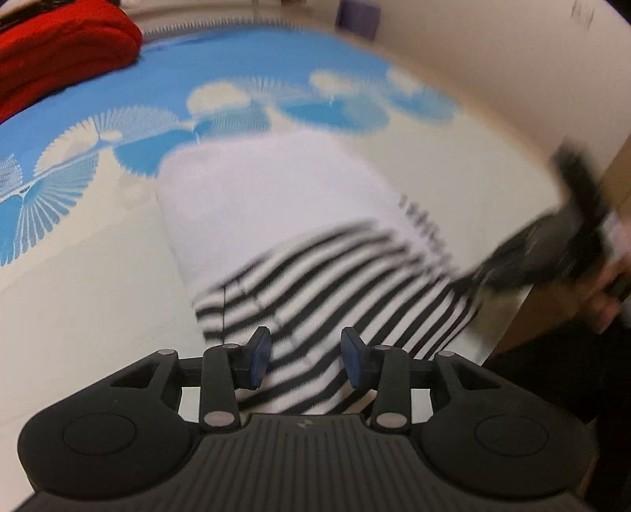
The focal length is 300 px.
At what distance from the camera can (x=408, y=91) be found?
2.362 feet

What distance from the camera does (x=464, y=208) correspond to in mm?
428

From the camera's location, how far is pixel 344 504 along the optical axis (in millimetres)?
37

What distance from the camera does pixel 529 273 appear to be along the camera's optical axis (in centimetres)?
17.7

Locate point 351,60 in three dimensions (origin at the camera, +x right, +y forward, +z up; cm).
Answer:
(14.3, 81.4, 68.9)

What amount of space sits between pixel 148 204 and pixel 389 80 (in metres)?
0.79

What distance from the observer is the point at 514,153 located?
0.68m

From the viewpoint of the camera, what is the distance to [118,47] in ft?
1.61

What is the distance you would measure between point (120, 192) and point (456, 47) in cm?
136.1

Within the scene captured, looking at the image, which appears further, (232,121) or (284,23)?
(284,23)

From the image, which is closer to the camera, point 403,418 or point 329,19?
point 403,418

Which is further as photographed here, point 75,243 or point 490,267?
point 75,243

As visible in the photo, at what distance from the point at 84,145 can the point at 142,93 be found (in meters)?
0.21

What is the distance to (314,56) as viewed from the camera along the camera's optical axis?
77.0cm

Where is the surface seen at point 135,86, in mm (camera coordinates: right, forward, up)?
(-404, 504, 414)

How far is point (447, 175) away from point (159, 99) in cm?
57.9

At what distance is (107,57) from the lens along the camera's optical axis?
0.49 metres
